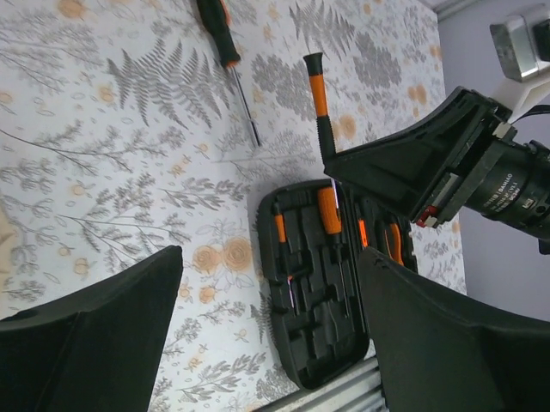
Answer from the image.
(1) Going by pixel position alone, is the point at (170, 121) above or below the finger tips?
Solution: above
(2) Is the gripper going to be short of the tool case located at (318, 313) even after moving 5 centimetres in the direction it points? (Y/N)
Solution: Y
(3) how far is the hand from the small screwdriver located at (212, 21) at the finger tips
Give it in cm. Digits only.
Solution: 32.7
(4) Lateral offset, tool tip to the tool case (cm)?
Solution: right: 5.7
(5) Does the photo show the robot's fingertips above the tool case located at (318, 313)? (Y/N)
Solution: Y
